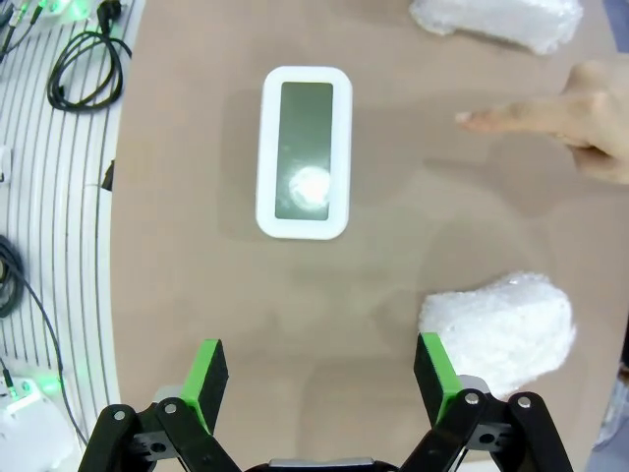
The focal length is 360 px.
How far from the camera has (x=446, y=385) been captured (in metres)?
0.10

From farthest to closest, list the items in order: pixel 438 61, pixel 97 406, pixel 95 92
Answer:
pixel 97 406, pixel 95 92, pixel 438 61

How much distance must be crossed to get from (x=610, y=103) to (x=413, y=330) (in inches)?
9.82

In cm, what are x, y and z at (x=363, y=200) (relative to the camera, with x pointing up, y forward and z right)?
(3.8, 31.2, 4.2)

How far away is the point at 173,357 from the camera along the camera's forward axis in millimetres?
319

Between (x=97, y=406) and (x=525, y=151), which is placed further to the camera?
(x=97, y=406)

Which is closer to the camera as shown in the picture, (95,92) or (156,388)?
(156,388)

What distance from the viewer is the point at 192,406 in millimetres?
98

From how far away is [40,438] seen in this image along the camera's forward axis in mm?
385

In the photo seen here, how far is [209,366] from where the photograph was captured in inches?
4.62

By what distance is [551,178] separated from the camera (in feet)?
1.02

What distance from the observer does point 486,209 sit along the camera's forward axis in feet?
1.02

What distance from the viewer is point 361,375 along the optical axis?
318 millimetres

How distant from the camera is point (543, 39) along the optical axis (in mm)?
269

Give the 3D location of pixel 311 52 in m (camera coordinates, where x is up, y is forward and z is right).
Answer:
(0.180, 0.306, -0.004)

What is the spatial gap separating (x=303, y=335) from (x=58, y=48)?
61.0 cm

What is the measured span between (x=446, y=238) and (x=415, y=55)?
17.9 cm

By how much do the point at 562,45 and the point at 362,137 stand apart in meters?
0.29

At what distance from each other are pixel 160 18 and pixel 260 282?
30.0 centimetres

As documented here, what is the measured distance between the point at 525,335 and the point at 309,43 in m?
0.32

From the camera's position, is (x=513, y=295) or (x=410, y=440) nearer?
(x=513, y=295)

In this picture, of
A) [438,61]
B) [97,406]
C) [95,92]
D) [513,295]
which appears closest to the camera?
[513,295]

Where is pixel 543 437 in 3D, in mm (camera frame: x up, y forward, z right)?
(-52, 72, 61)
